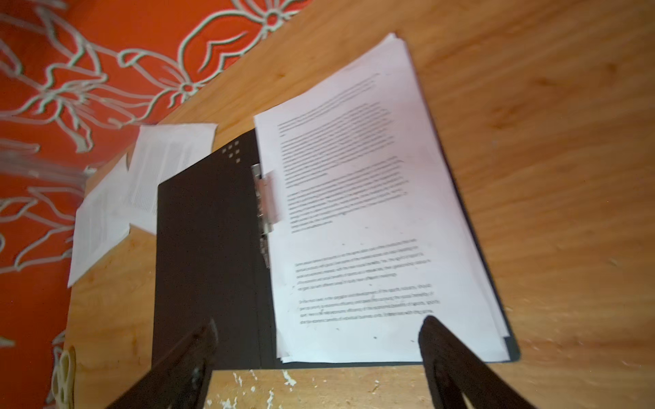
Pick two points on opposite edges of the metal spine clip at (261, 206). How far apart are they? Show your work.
Real size ≈ 13.5 cm
Endpoints: (257, 163), (269, 268)
Size in the image = √((269 - 257)² + (268 - 163)²) = 106 px
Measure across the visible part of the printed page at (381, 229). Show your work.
Real size ≈ 31.4 cm
Endpoints: (364, 55), (394, 361)
Size in the image = √((394 - 364)² + (361 - 55)²) = 307 px
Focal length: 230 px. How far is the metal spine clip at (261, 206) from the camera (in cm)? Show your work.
Distance = focal length × real size / size in the image = 230 × 13.5 / 106 = 29.3 cm
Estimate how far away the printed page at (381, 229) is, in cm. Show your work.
Distance = focal length × real size / size in the image = 230 × 31.4 / 307 = 23.5 cm
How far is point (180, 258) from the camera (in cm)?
38.9
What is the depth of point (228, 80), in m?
0.42
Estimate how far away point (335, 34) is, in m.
0.32
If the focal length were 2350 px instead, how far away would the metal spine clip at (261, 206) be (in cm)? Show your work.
Distance = focal length × real size / size in the image = 2350 × 13.5 / 106 = 299.3 cm
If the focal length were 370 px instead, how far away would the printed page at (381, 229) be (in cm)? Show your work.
Distance = focal length × real size / size in the image = 370 × 31.4 / 307 = 37.8 cm
